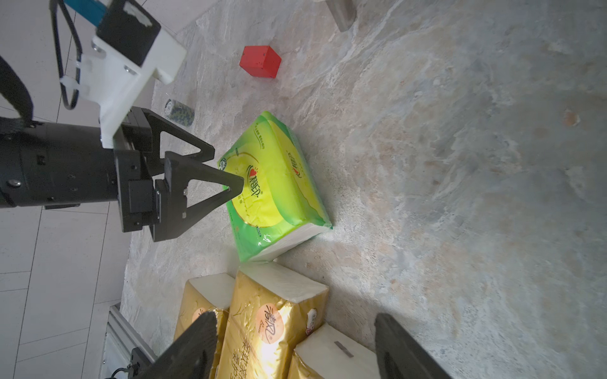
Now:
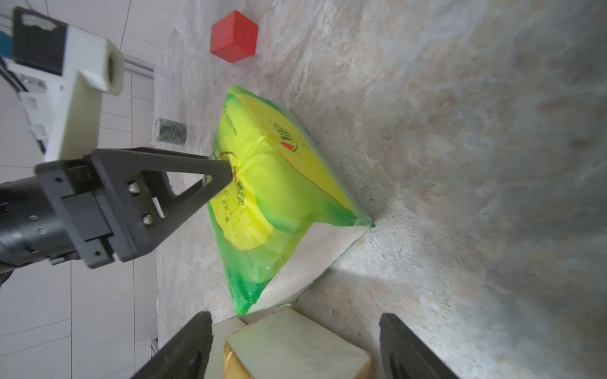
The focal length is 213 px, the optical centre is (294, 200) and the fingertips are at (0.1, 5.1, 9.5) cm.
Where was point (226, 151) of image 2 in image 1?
[249, 153]
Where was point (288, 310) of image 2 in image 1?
[276, 263]
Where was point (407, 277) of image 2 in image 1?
[356, 241]
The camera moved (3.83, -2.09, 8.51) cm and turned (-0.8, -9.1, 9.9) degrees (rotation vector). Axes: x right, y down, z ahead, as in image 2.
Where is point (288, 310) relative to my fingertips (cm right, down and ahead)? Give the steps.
In image 1: (276, 263)
Lens distortion: small
With the camera's turn undone = (276, 263) rotated by (0.8, 9.1, -9.9) degrees = (321, 259)
Shift in y = 259 - 310 = -51 px
Pixels from centre = 259 - 200 = 59 px
Depth = (focal length * move down - pixels from centre * move ahead) / shift = (213 * (-2.09) - 59 * 8.51) / (-51) = (-445.17 - 502.09) / (-51) = -947.26 / (-51) = 18.6 cm
Right of the camera ≈ -0.5 cm
Down from the camera ≈ 9.0 cm
From the fingertips = (right, down, depth) - fingertips = (-0.5, 9.0, 18.6) - (0.1, 5.1, 9.5) = (-0.6, 3.9, 9.1) cm
Between the fingers? no
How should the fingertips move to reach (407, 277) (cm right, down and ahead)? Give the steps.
In image 1: (356, 241)
Lens distortion: small
With the camera's turn undone = (356, 241) rotated by (0.8, 9.1, -9.9) degrees = (401, 225)
Shift in y = 225 - 277 = -52 px
Pixels from centre = 225 - 200 = 25 px
Depth = (focal length * move down - pixels from centre * move ahead) / shift = (213 * (-2.09) - 25 * 8.51) / (-52) = (-445.17 - 212.75) / (-52) = -657.92 / (-52) = 12.7 cm
Right of the camera ≈ 6.8 cm
Down from the camera ≈ 4.3 cm
From the fingertips = (right, down, depth) - fingertips = (6.8, 4.3, 12.7) - (0.1, 5.1, 9.5) = (6.7, -0.8, 3.2) cm
Between the fingers? no
